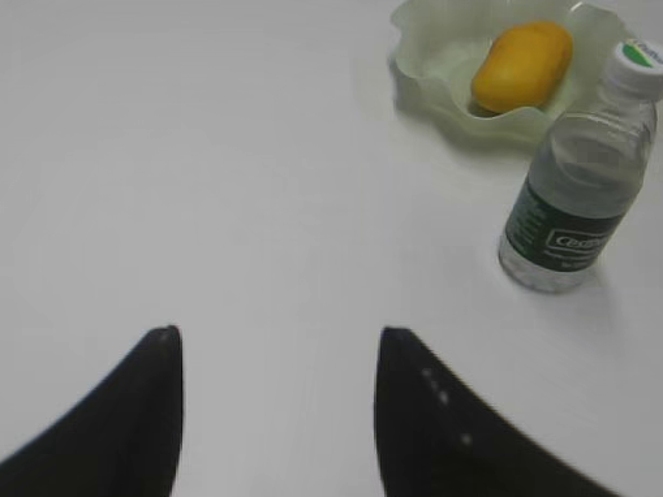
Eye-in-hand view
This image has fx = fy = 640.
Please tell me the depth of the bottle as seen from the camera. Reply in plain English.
The depth is 14.4 inches.
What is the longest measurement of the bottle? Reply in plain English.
It comes to about 6.7 inches.
